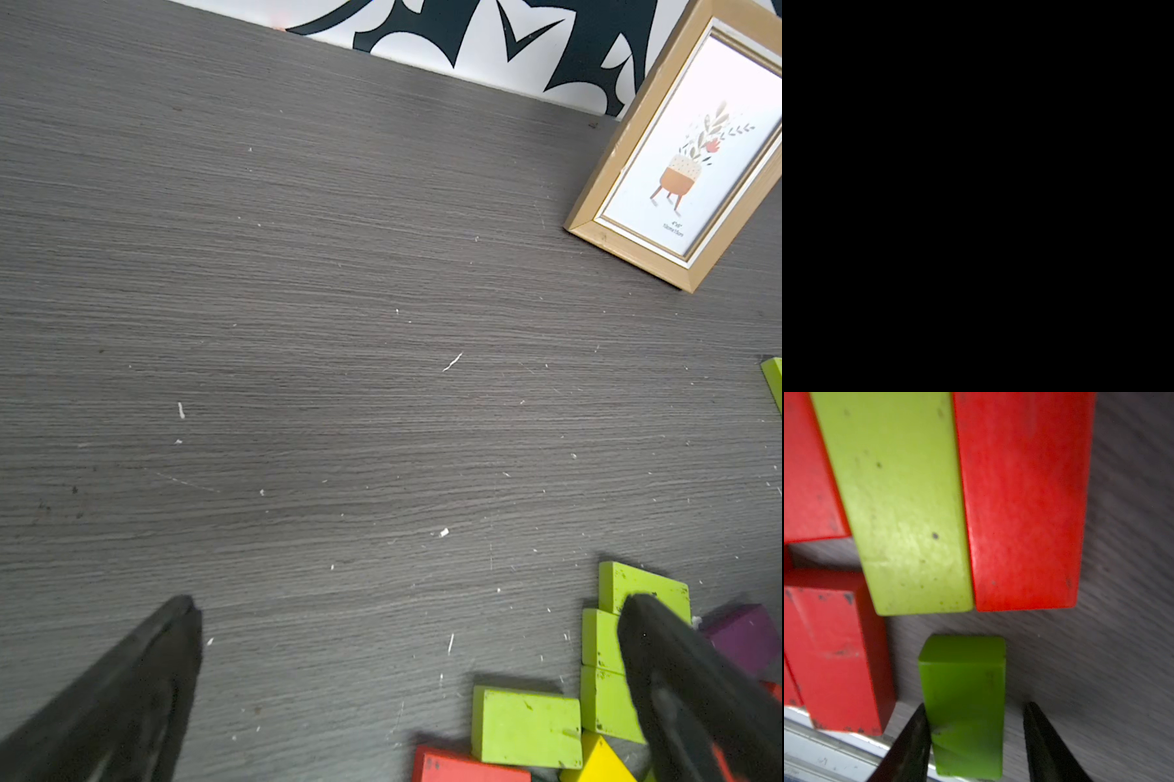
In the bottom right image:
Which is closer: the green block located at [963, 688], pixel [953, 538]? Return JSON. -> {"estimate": "pixel [953, 538]"}
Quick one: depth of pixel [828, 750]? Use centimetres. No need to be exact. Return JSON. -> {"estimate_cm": 12}
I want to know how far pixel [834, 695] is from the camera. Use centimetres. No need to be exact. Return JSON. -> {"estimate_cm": 8}
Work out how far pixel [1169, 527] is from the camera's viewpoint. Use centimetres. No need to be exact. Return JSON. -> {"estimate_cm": 6}
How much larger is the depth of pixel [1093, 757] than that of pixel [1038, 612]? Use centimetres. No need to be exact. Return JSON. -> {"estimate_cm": 3}
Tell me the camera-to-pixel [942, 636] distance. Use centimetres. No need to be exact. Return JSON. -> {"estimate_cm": 8}
